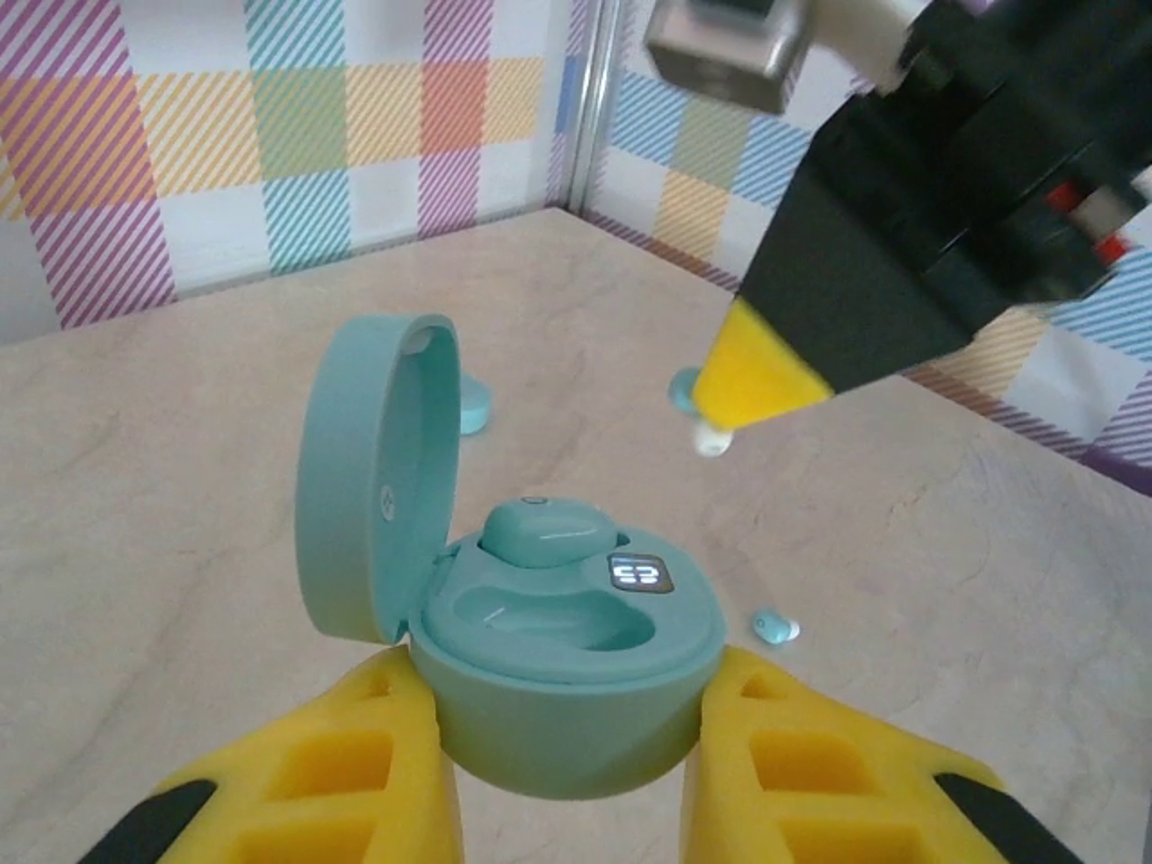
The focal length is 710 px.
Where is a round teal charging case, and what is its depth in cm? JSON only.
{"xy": [573, 692], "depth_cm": 7.0}
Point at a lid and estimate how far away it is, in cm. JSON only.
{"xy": [369, 472], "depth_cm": 6.7}
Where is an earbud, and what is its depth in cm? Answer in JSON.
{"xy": [774, 627], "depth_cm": 39.6}
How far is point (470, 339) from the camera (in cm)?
60.2
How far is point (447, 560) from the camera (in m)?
0.099
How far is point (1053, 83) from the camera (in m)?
0.139
